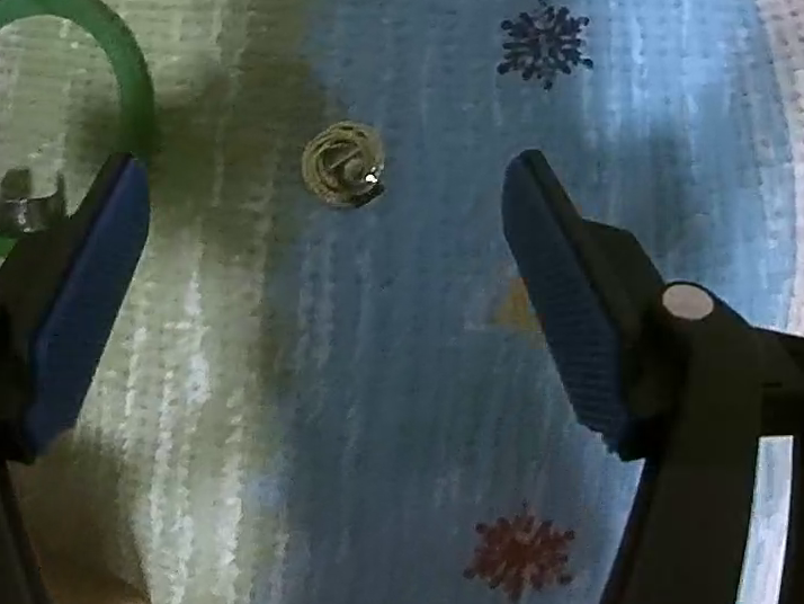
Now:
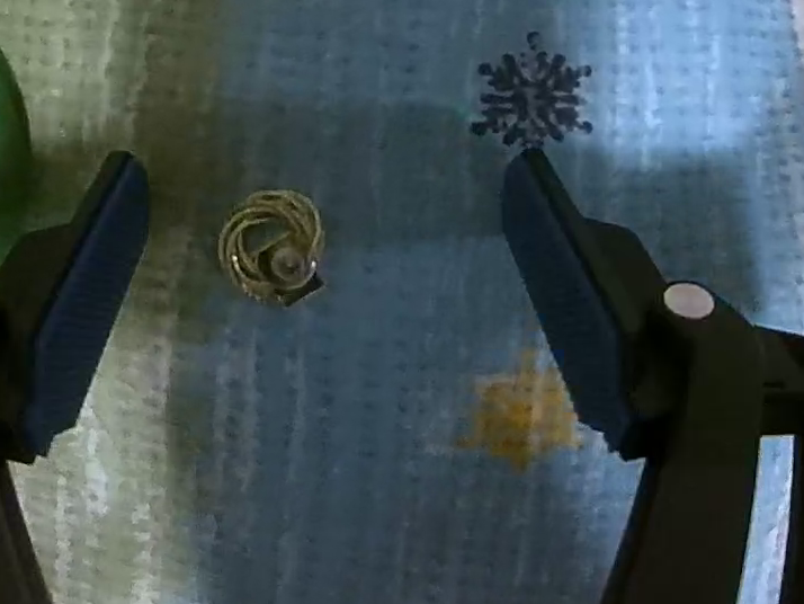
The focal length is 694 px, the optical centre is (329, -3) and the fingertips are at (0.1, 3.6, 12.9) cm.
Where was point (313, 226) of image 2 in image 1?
[376, 149]
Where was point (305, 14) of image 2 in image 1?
out of view
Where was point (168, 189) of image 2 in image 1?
[264, 123]
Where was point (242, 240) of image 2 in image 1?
[322, 159]
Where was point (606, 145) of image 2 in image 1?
[605, 76]
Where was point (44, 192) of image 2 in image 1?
[164, 137]
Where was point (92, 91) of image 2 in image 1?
[206, 56]
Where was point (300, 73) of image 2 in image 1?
[365, 34]
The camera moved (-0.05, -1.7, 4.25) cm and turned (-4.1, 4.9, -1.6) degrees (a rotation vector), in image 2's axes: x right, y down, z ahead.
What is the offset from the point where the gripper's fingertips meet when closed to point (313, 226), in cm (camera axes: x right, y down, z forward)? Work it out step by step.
Match in image 1: (376, 149)
Lens distortion: small
With the camera's turn undone = (376, 149) rotated by (4.1, -4.9, 1.6) degrees = (313, 98)
Shift in y = 98 - 226 = -128 px
Pixels from centre = 98 - (-3) = 101 px
Depth = (focal length * move down - pixels from centre * move ahead) / shift = (694 * (-1.7) - 101 * 4.25) / (-128) = (-1179.8 - 429.25) / (-128) = -1609.05 / (-128) = 12.6 cm
Right of the camera = (x - centre x) * depth / focal length = (313 - 329) * 12.6 / 694 = -0.3 cm
Down from the camera = (y - centre y) * depth / focal length = (226 - (-3)) * 12.6 / 694 = 4.2 cm
Offset = (right, down, depth) - fingertips = (-0.3, 4.2, 12.6) - (0.1, 3.6, 12.9) = (-0.4, 0.6, -0.3) cm
Between the fingers? yes
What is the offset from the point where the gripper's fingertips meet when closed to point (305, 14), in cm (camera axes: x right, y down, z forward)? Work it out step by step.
Match in image 1: out of view, so can't triangulate
Depth: about 13.1 cm
Right of the camera = (x - centre x) * depth / focal length = (305 - 329) * 13.1 / 694 = -0.5 cm
Down from the camera = (y - centre y) * depth / focal length = (14 - (-3)) * 13.1 / 694 = 0.3 cm
Offset = (right, down, depth) - fingertips = (-0.5, 0.3, 13.1) - (0.1, 3.6, 12.9) = (-0.6, -3.3, 0.2) cm
Between the fingers? no
